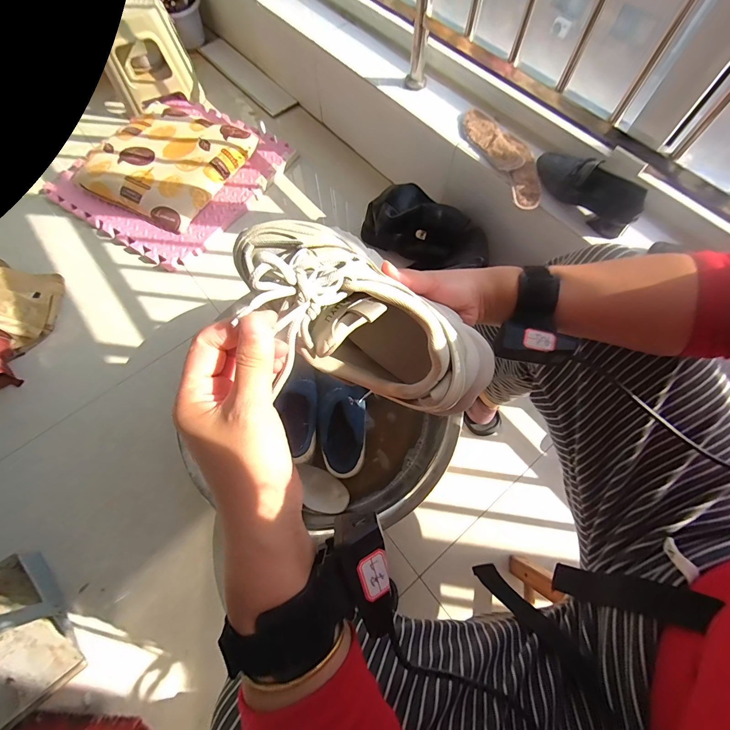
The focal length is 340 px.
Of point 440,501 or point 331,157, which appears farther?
point 331,157

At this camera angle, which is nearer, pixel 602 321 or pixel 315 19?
pixel 602 321

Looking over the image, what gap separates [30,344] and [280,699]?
1.18 meters

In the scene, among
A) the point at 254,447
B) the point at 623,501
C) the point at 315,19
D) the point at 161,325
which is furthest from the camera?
the point at 315,19

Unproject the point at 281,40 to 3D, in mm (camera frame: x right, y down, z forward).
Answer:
(-298, -1160, 1211)

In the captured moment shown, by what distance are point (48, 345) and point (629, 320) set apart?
4.202ft

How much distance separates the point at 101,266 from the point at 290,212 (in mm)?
606

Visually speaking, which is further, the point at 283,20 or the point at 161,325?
the point at 283,20

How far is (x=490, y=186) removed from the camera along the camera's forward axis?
83.7 cm

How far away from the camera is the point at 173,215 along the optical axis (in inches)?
40.85

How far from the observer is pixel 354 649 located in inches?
8.31

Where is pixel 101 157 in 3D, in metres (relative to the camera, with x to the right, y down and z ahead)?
(-0.844, -0.664, 1.085)

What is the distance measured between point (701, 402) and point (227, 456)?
0.45 m

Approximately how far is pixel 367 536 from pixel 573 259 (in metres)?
0.40

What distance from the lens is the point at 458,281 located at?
323mm

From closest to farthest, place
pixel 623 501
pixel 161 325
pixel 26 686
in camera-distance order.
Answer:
pixel 623 501 → pixel 26 686 → pixel 161 325

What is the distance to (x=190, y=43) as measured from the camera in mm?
1465

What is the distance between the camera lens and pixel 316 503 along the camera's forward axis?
712 millimetres

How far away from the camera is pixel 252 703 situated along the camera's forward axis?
176mm

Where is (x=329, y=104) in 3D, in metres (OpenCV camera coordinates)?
(-0.125, -0.918, 1.193)

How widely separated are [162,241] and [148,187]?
18.2cm

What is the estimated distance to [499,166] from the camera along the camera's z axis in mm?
808

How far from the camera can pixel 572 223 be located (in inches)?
29.53
